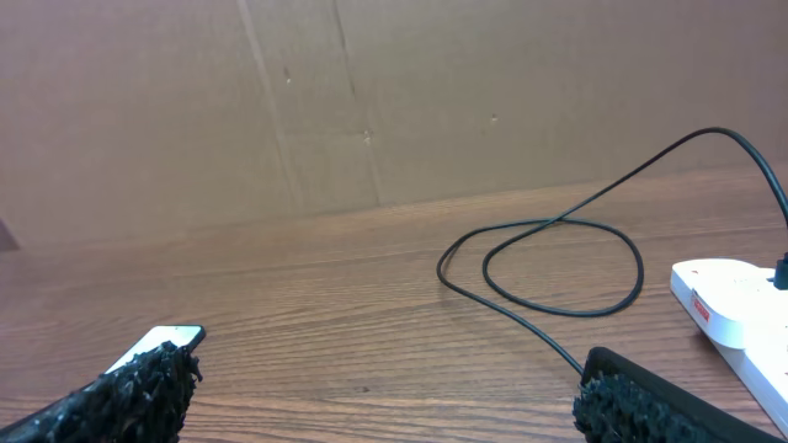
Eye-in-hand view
How far off is the white adapter from the hand's fingertips?
Approximately 11.4in.
